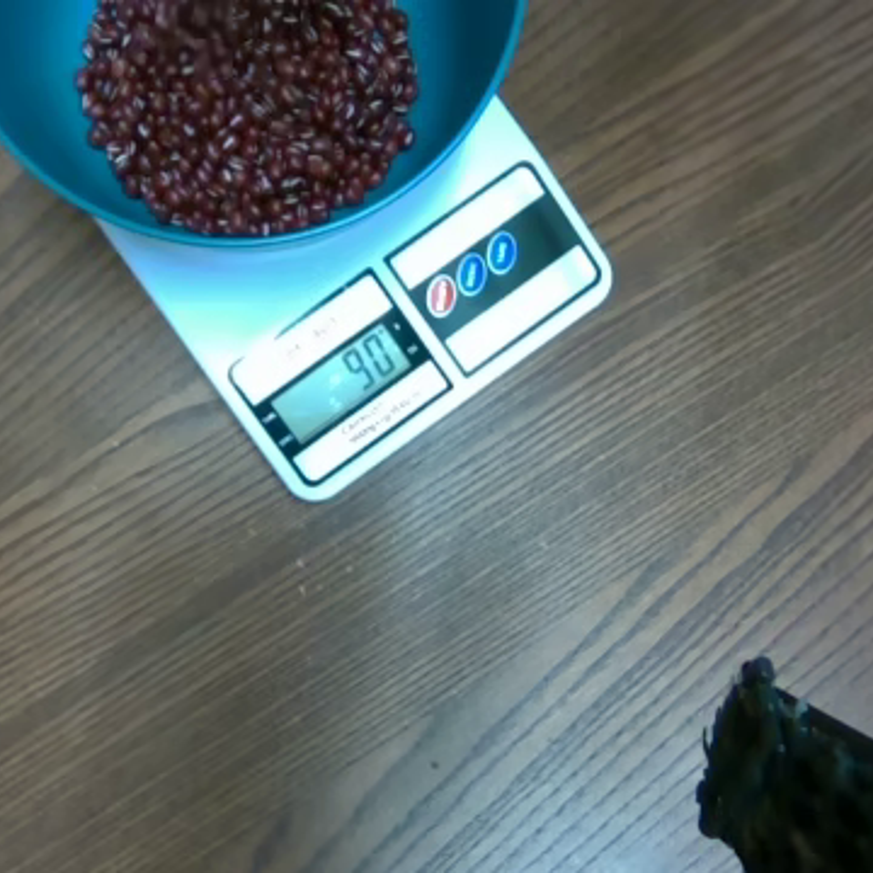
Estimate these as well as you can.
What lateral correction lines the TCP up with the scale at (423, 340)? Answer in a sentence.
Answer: To be in line with the scale at (423, 340), the fingertips should slide 2.7 centimeters right.
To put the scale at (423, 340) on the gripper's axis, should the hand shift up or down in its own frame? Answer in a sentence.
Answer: For pointing at the scale at (423, 340), the required vertical shift in gripper coordinates is down.
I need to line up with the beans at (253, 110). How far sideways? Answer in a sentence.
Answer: The arm's lateral step to align the jaws with the beans at (253, 110) is 3.4 centimeters left.
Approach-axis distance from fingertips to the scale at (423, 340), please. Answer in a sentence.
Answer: Along the gripper's pointing direction, the scale at (423, 340) lies ahead of the fingertips by 21.7 centimeters.
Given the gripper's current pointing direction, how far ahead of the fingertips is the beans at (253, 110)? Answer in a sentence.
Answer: The forward offset of the beans at (253, 110) from the gripper's fingertips along the gripper's pointing direction is 21.9 centimeters.
